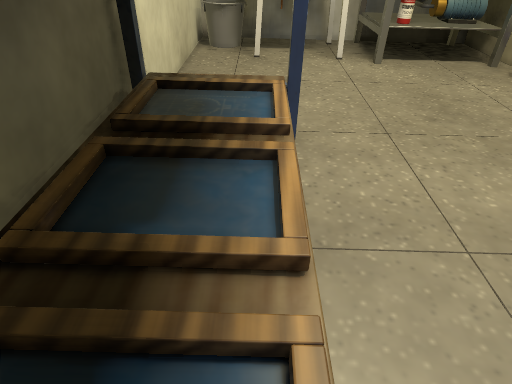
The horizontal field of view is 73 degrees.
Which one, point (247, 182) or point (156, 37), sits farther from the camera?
point (156, 37)

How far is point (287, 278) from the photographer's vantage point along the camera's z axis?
41.7cm

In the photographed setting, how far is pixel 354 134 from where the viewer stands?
1239mm

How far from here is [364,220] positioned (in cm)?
84.3

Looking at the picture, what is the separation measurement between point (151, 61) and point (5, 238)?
44.03 inches

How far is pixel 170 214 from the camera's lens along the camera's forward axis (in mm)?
507

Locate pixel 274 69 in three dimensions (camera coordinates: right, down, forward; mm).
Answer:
(101, -670, 1893)

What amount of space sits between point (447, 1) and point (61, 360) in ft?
8.124

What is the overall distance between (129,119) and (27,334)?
496 millimetres

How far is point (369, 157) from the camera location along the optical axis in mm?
1103

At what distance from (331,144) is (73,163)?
826 mm

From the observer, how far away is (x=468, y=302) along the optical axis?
0.650 m

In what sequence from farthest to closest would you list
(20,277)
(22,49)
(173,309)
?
(22,49) → (20,277) → (173,309)

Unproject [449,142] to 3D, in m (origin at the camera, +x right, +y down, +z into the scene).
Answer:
(0.673, -0.172, 1.203)

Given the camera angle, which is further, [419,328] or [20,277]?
[419,328]

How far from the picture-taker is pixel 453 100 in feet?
5.092

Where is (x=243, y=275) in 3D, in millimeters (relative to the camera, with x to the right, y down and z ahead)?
(-15, 101, 420)

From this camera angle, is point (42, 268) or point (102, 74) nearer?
point (42, 268)

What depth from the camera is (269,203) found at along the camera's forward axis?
1.753 feet

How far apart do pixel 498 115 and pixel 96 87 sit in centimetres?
150.2

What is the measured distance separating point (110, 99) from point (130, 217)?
2.100 ft

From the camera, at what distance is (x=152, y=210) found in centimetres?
51.4

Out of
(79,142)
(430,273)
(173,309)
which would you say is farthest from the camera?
(79,142)
